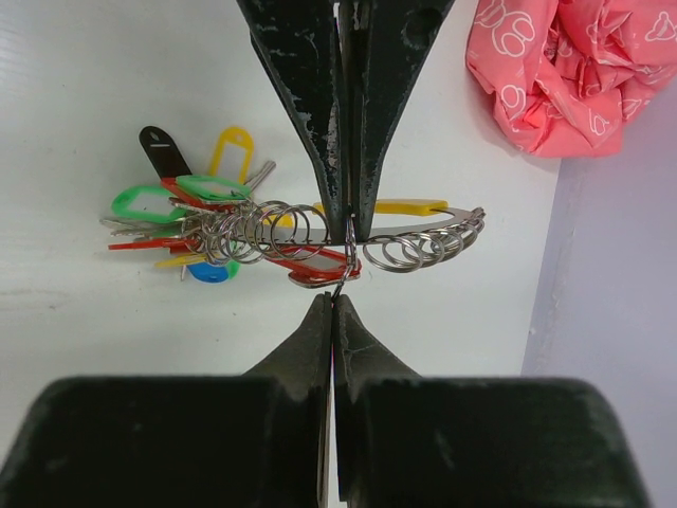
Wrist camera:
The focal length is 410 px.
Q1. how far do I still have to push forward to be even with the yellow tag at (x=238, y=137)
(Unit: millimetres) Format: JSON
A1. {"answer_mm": 143}

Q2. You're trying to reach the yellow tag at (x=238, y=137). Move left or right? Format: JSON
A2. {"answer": "left"}

